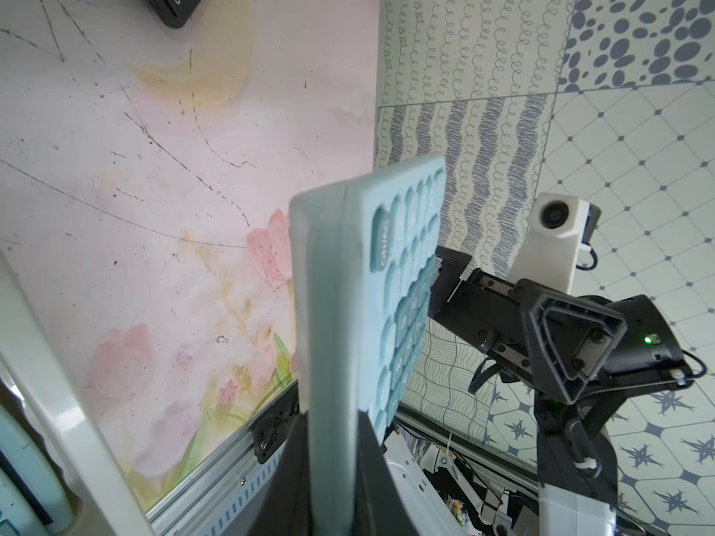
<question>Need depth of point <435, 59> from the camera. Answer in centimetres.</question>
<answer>Depth: 53.5 centimetres.</answer>
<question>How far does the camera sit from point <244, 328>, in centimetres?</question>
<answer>36.7 centimetres.</answer>
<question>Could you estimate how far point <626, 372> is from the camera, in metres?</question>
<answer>Maybe 0.285 metres.</answer>
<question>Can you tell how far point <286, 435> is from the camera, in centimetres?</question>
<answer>It's 47.0 centimetres away.</answer>
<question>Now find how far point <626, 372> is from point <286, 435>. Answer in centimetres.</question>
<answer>Best guess: 42.3 centimetres.</answer>
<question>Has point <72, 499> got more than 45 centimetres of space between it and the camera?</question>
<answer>No</answer>
